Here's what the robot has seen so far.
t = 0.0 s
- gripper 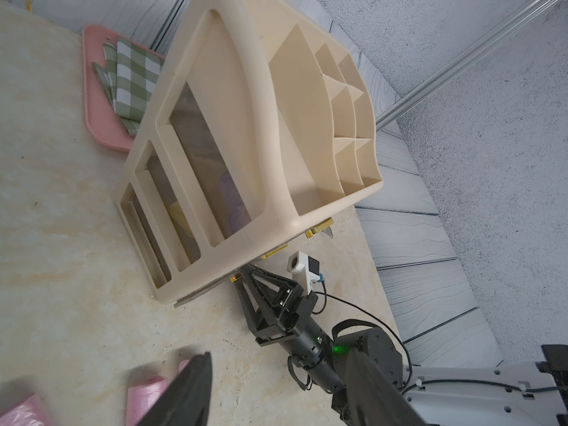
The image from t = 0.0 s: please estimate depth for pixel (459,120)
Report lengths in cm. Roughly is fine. 70
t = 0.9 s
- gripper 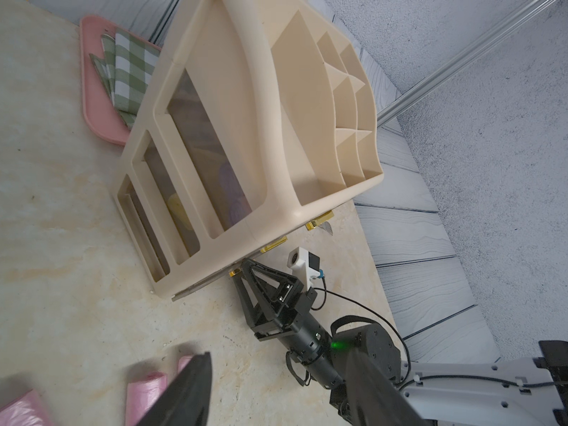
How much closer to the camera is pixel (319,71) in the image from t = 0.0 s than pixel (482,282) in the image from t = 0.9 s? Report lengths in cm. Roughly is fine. 44
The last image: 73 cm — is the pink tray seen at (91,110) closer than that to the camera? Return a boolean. true
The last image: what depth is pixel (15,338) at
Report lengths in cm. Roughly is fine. 20
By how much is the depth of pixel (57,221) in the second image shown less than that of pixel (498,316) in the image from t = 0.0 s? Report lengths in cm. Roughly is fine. 37
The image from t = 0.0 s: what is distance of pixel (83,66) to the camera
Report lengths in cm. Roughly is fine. 35
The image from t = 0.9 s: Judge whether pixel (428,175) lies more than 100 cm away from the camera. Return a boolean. false
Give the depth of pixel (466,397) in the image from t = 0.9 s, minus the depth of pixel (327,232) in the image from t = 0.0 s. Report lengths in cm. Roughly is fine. -38
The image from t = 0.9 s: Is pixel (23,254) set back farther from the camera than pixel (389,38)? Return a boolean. false
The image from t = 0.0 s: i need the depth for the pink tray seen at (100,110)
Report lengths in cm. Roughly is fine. 34
